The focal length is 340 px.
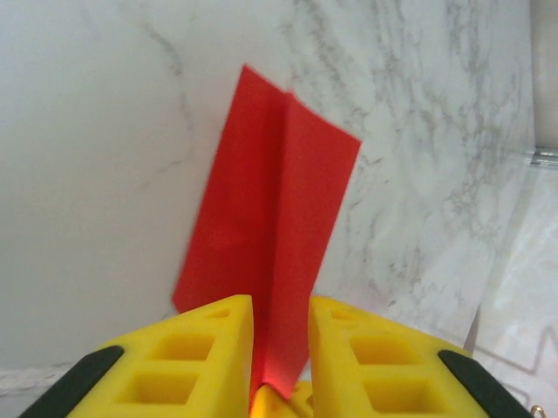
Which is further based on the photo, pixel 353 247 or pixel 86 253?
pixel 353 247

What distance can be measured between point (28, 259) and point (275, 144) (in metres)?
0.105

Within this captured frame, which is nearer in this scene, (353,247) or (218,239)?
(218,239)

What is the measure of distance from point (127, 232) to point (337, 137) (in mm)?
122

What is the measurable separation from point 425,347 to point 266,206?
10.9 cm

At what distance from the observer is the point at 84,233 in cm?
10.9

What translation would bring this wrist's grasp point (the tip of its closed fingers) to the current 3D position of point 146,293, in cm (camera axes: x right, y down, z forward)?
(-5.1, 0.4, 3.5)

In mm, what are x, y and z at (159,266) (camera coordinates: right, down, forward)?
(-46, 23, 132)

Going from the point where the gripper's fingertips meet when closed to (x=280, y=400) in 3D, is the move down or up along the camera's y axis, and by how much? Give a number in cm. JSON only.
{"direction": "down", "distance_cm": 7.4}

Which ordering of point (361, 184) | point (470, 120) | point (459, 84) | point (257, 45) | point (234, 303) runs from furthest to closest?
point (470, 120) > point (459, 84) > point (361, 184) > point (257, 45) > point (234, 303)

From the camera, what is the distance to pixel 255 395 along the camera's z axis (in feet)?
0.610

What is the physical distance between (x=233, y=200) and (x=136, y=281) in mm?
51

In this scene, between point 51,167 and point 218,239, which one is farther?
point 218,239

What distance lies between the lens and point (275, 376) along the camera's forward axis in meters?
0.194

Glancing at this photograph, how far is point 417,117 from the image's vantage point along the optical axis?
260 mm

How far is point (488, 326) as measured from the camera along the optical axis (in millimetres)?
658

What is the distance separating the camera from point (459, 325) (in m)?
0.550

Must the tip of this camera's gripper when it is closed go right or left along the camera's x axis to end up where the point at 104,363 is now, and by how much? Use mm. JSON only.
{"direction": "left", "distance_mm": 31}

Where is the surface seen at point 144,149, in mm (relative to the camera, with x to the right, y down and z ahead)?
(-46, -20, 117)

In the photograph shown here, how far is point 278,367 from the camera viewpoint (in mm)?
196

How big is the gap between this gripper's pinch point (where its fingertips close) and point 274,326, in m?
0.103

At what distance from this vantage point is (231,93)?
13.7 centimetres

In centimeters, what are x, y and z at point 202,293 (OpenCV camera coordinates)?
(-3.3, 3.8, 15.0)

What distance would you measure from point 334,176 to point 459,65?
194 millimetres

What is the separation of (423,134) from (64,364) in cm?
27.3

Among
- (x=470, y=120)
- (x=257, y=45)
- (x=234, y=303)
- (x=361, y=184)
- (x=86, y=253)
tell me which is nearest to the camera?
(x=234, y=303)

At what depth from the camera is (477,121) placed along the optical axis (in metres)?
0.368
